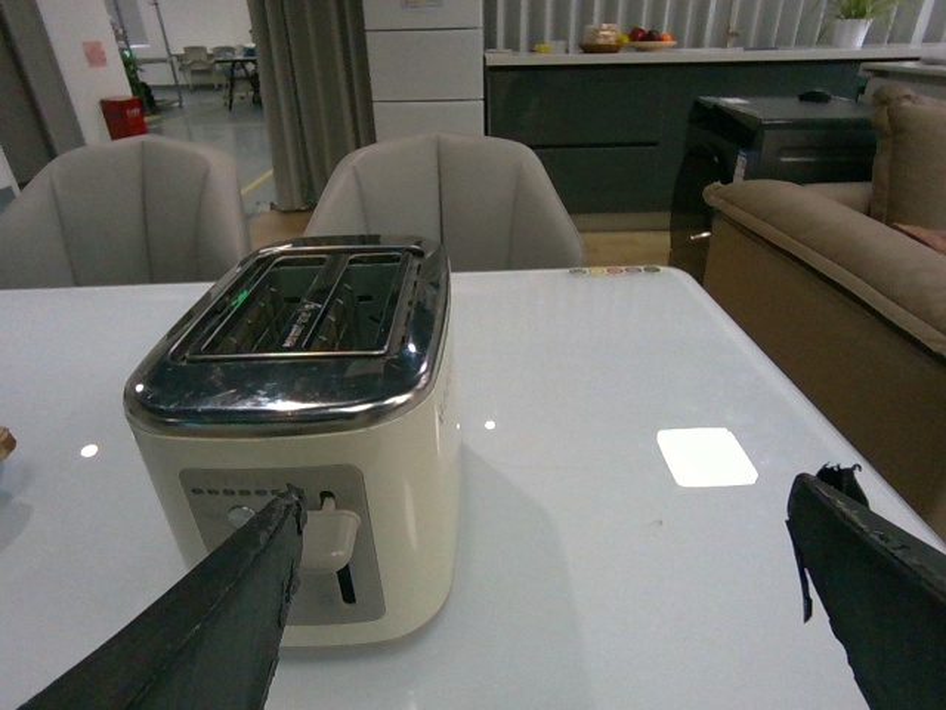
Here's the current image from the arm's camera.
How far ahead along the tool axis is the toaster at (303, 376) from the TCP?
Approximately 15.4 cm.

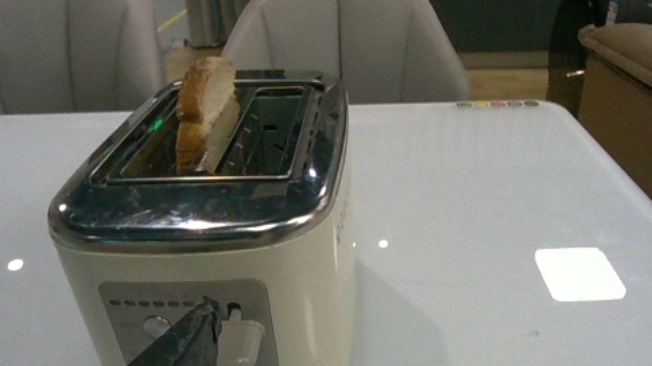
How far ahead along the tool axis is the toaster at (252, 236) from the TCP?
Approximately 12.8 cm.

